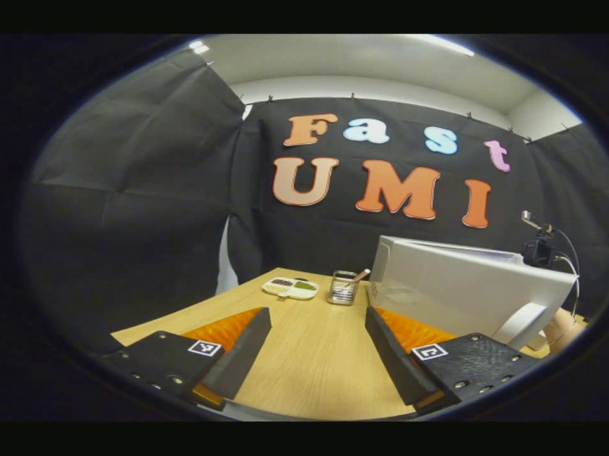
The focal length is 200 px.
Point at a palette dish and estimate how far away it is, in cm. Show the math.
Location: (298, 289)
Edge pixels: (263, 284), (318, 291)
Size in the image = √((318 - 263)² + (291 - 284)²) = 55 px
Actual size ≈ 17.5 cm
Distance = focal length · actual size / size in the image = 200 · 17.5 / 55 = 63.6 cm
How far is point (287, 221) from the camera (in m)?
0.96
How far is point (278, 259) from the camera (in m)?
1.00
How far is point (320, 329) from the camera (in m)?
0.40
